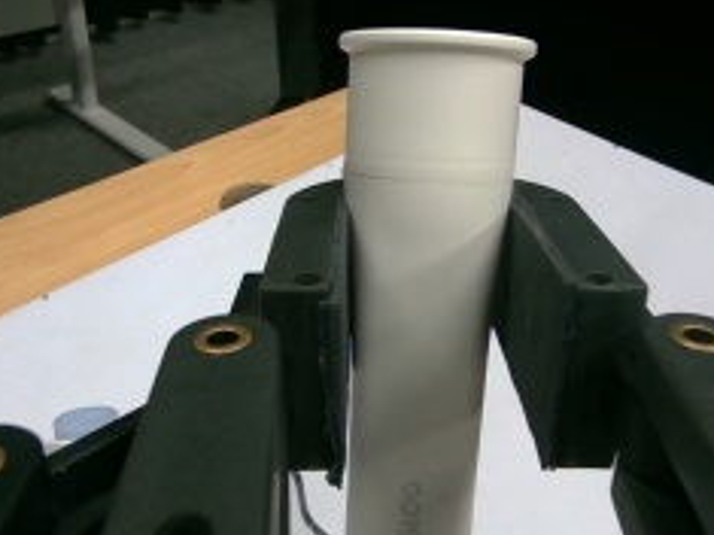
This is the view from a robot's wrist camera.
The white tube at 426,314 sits 9.8 cm from the camera.
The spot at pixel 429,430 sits 10.2 cm from the camera.
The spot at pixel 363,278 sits 10.0 cm from the camera.
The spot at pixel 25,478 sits 6.0 cm from the camera.
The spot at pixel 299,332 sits 7.9 cm from the camera.
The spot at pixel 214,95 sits 197.3 cm from the camera.
